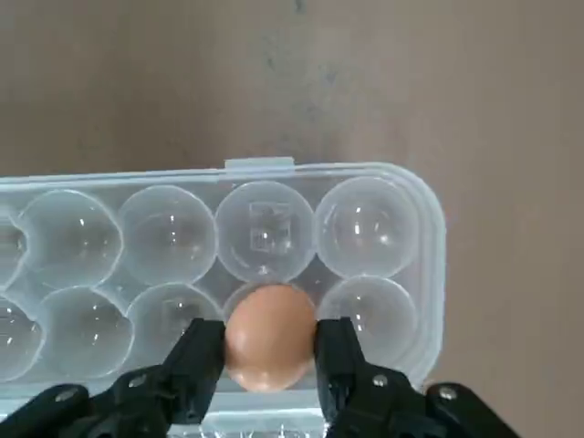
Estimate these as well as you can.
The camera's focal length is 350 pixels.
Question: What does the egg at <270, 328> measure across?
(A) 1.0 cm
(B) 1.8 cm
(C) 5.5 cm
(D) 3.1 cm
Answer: D

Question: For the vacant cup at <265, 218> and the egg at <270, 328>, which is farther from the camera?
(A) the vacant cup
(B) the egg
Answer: A

